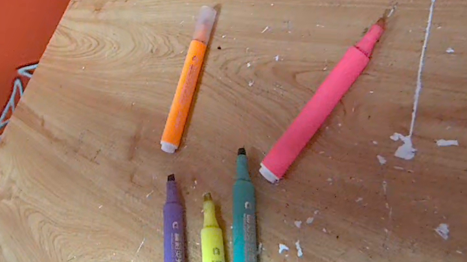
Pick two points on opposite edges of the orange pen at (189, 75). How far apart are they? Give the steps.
Actual size ≈ 13.7 cm
Endpoints: (167, 152), (210, 6)
Size in the image = √((210 - 167)² + (152 - 6)²) = 152 px
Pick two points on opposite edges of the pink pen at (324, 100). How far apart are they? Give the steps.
Actual size ≈ 12.2 cm
Endpoints: (265, 178), (384, 22)
Size in the image = √((384 - 265)² + (178 - 22)²) = 196 px
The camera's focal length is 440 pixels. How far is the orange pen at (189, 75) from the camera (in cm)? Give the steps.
Depth = focal length × actual size / size in the image = 440 × 13.7 / 152 = 39.7 cm
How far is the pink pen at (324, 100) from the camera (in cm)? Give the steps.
Depth = focal length × actual size / size in the image = 440 × 12.2 / 196 = 27.4 cm
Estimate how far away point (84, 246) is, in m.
0.405
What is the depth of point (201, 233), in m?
0.318
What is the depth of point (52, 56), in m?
0.653
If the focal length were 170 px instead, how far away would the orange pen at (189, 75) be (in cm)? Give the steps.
Depth = focal length × actual size / size in the image = 170 × 13.7 / 152 = 15.3 cm
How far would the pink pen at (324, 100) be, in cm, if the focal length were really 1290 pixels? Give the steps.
Depth = focal length × actual size / size in the image = 1290 × 12.2 / 196 = 80.3 cm
